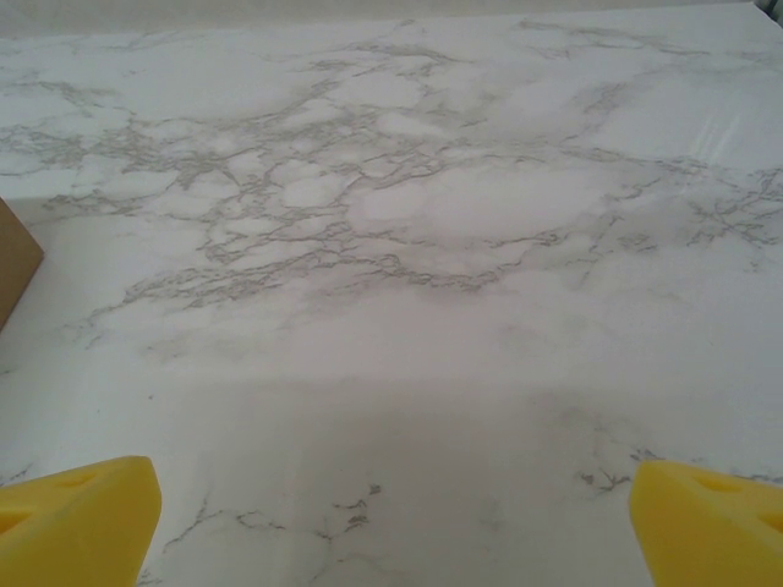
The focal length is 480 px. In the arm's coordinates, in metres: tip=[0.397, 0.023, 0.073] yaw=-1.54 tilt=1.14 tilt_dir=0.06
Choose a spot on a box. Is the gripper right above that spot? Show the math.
Box: pixel (20, 251)
Spot straight below the gripper: (404, 556)
Gap right in the picture ~ -0.168 m
Gap up in the picture ~ 0.116 m
Picture right, in the arm's axes = (cos(yaw), sin(yaw)) = (cos(-1.54), sin(-1.54)) = (0.031, -1.000)
Picture up, in the arm's axes = (-sin(yaw), cos(yaw)) = (1.000, 0.031)
Move = gap right * picture right + gap up * picture up = -0.168 * (0.031, -1.000) + 0.116 * (1.000, 0.031) = (0.111, 0.172) m
Goal = tip + move = (0.397, 0.023) + (0.111, 0.172) = (0.508, 0.195) m
Length of the move = sqrt(0.111**2 + 0.172**2) = 0.205 m
Lined up (within 0.02 m)? 0.205 >= 0.02, so no
